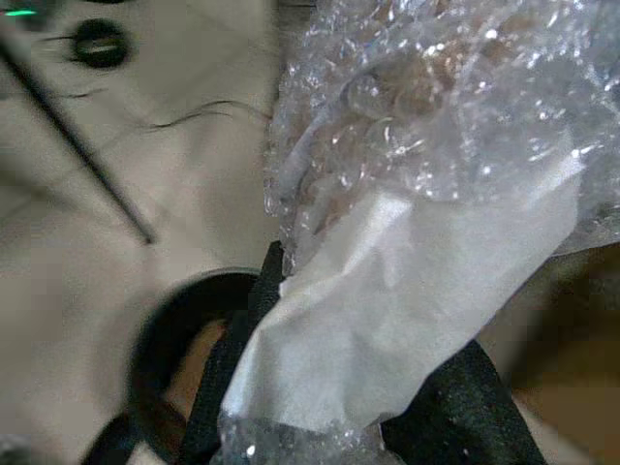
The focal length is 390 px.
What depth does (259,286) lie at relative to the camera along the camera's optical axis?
73 mm

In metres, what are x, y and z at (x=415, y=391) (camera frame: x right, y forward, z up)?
(0.016, 0.059, -0.025)

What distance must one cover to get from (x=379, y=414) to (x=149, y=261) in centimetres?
79.0

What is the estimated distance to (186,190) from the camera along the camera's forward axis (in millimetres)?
846

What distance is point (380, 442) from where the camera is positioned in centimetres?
6.2

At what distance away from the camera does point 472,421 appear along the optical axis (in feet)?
0.18

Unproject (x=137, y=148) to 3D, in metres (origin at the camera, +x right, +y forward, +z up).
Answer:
(-0.396, 0.888, 0.179)

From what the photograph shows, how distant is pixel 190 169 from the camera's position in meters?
0.87

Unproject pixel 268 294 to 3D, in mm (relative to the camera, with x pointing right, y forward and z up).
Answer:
(-7, 69, -12)

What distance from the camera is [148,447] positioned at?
0.42m

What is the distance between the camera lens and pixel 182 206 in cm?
82.8

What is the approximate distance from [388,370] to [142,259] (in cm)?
79.8

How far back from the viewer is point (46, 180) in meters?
0.85

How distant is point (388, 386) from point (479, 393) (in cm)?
1.3

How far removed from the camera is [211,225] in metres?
0.81

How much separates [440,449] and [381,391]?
0.01 meters
